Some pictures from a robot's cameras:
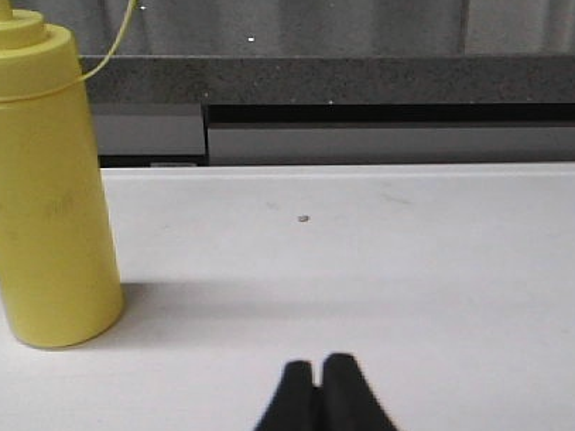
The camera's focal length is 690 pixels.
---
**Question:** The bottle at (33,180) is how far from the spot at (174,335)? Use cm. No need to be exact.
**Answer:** 12 centimetres.

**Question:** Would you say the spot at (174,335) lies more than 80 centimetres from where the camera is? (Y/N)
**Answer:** N.

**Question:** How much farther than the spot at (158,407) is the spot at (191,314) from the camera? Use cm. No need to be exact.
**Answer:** 7 centimetres.

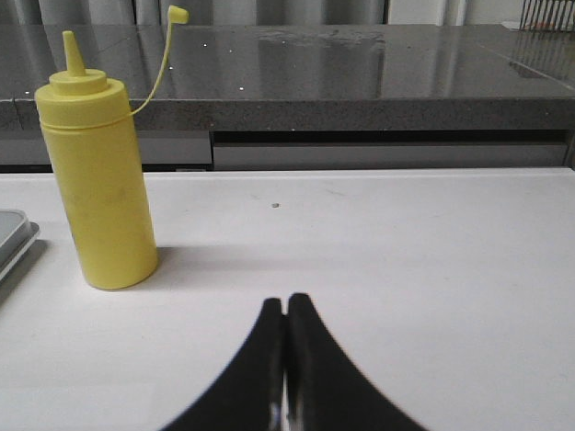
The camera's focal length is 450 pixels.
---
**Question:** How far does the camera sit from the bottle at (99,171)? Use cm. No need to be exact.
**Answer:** 33 centimetres.

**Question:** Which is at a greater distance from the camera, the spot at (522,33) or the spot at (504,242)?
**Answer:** The spot at (522,33).

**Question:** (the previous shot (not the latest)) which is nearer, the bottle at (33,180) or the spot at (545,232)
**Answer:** The bottle at (33,180).

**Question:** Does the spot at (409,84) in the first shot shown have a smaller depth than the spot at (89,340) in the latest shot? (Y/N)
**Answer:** N.

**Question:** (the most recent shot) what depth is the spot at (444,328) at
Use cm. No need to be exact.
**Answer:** 35 centimetres.

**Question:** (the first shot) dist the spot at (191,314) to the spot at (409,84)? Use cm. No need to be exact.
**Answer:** 26 centimetres.

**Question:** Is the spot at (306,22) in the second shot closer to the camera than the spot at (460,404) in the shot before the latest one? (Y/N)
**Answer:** N.

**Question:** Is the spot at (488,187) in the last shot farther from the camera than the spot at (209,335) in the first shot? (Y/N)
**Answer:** Y.

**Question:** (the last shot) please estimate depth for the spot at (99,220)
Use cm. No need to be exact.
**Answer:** 35 centimetres.

